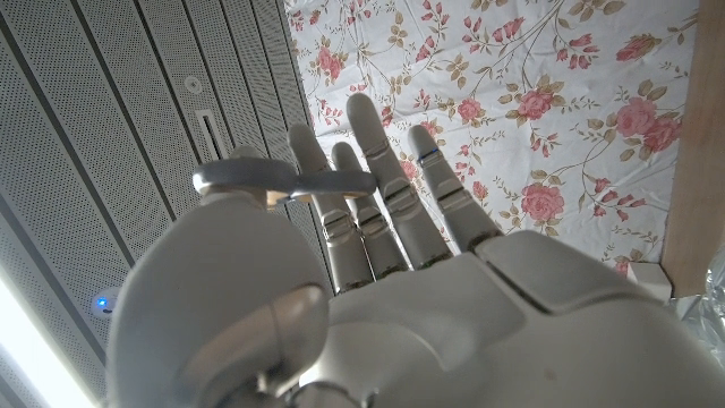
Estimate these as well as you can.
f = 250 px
The range from the camera to point (x=410, y=111) is 26.9 inches.
Between point (x=410, y=111) and point (x=454, y=35), the distance is 7.0 inches.
Point (x=66, y=333) lies at roughly 34.6 inches from the camera.
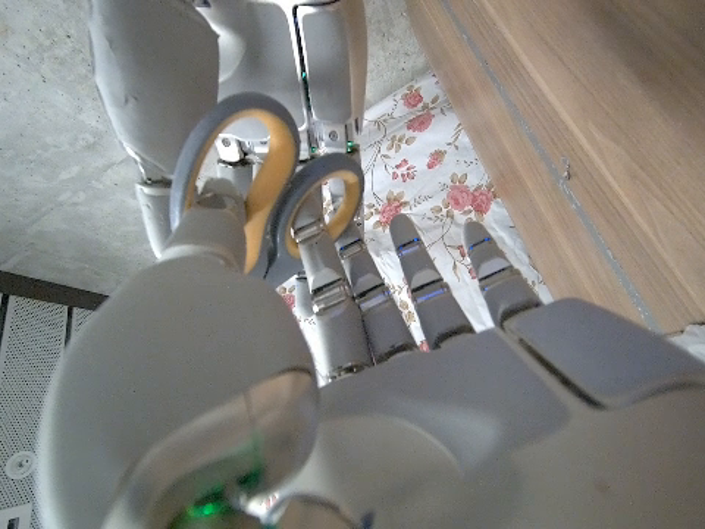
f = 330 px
The range from the camera to point (x=658, y=90) is 7.5 inches.
Between point (x=560, y=168) and point (x=635, y=188), the distance is 4.4 inches.
Point (x=635, y=188) lies at roughly 9.6 inches from the camera.
